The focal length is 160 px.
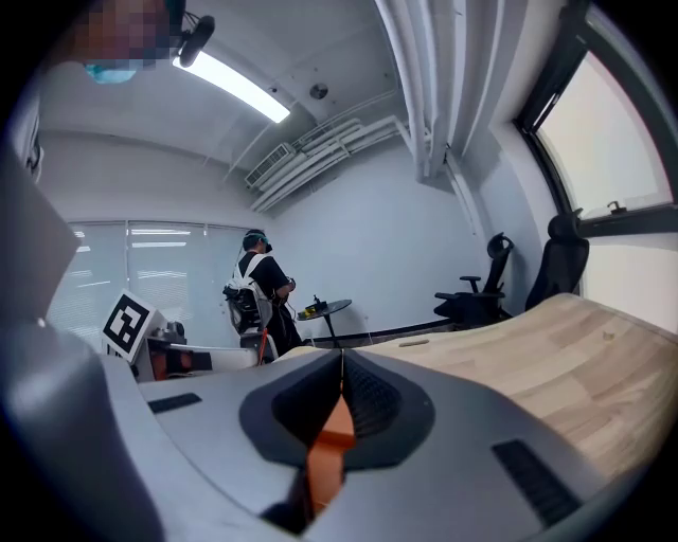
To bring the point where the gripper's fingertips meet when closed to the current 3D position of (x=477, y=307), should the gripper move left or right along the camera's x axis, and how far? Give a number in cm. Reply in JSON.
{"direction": "right", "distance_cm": 110.9}

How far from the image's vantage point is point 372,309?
7.487 ft

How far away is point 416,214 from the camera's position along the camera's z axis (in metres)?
1.89

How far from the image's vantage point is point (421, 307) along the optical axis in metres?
1.98

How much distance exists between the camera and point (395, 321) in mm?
2151

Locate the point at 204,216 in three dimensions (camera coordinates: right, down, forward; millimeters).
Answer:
(-1999, -792, 1873)

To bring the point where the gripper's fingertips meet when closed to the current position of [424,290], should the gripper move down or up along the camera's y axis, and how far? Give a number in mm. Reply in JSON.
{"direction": "down", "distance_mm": 212}

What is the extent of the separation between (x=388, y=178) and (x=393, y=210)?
47.4cm

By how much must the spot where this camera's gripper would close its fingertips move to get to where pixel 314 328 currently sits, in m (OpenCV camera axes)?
(-0.465, 0.973, 2.587)

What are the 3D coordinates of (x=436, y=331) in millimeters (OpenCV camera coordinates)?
(1211, 780, 1776)

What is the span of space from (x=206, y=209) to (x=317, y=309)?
2246mm

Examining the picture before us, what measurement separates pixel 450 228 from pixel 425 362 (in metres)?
1.89

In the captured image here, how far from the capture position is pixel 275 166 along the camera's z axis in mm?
1950

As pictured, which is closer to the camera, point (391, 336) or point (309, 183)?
point (391, 336)

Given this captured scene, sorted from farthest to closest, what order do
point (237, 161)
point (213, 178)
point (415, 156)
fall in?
point (213, 178), point (237, 161), point (415, 156)

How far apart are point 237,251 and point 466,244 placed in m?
3.22

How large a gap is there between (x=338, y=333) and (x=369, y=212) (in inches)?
77.78

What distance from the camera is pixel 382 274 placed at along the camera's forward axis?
216.4 cm

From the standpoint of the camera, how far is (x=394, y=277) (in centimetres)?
210.0

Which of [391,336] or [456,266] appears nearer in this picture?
[456,266]

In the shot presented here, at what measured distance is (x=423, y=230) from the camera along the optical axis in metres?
1.88

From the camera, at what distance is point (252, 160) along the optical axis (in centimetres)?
214.3

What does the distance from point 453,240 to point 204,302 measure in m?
3.25

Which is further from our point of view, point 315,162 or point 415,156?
point 315,162

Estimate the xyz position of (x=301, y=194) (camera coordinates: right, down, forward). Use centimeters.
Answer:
(-70.5, -135.5, 265.1)

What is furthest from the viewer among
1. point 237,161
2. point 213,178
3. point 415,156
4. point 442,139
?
point 213,178

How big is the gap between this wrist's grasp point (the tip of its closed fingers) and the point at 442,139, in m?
1.78
